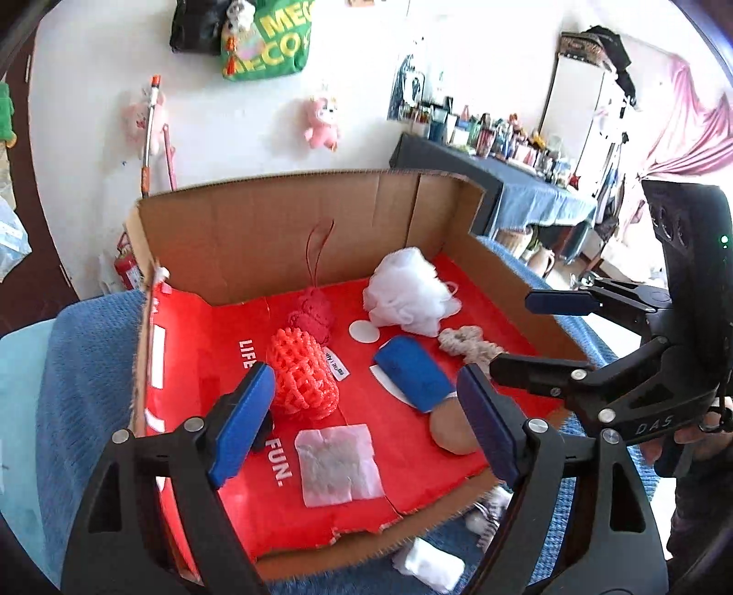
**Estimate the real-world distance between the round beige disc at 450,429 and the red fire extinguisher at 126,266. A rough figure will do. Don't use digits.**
one hundred forty-one centimetres

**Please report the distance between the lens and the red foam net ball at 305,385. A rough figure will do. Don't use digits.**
eighteen centimetres

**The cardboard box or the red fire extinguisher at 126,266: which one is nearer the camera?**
the cardboard box

